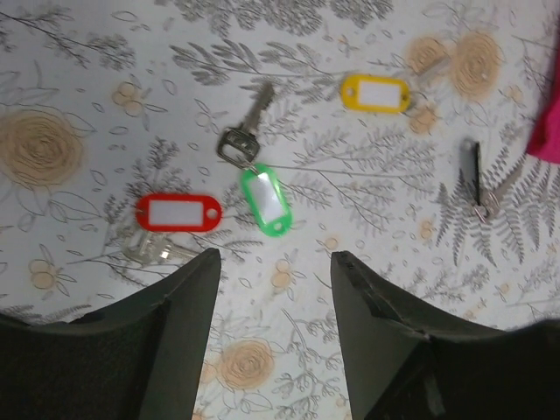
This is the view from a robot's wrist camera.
Relative to the gripper, how far over to the left or right is the yellow-tagged key at 370,94?
6.0 centimeters right.
Looking down the gripper's axis, how far ahead of the tips is the yellow-tagged key at 370,94?
11.6 centimeters.
Align with the red-tagged key at 160,212: left or right?
Left.
The red-tagged key at 160,212: how far in front of the fingers, along the direction the hand points?
4.4 centimeters.
How far forward, along the gripper's axis, is the green tag from the tips of the jaws?
5.9 centimeters.
Looking at the image, how far left or right of the fingertips is the green tag?
0.4 centimeters left.
